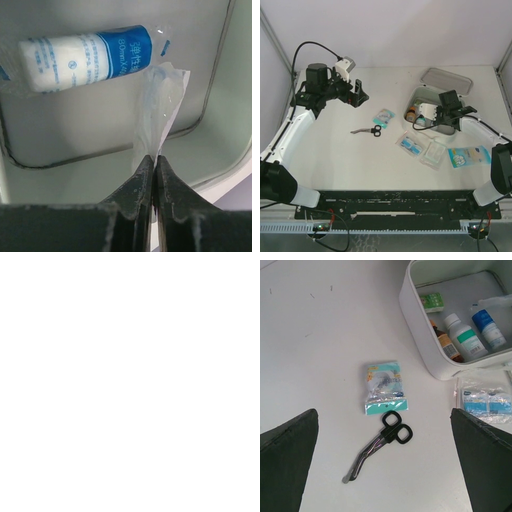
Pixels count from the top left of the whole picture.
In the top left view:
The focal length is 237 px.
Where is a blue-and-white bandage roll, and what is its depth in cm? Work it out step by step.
Location: (87, 55)
Edges: (17, 68), (151, 51)
Size in the image = sqrt((151 - 17)^2 + (68 - 51)^2) = 135 px
Actual size: about 8.5 cm
Distance = focal length * actual size / size in the image = 237 * 8.5 / 135 = 14.9 cm
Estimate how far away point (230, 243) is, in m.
0.031
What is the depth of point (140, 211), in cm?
6.6
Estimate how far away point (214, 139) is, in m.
0.269
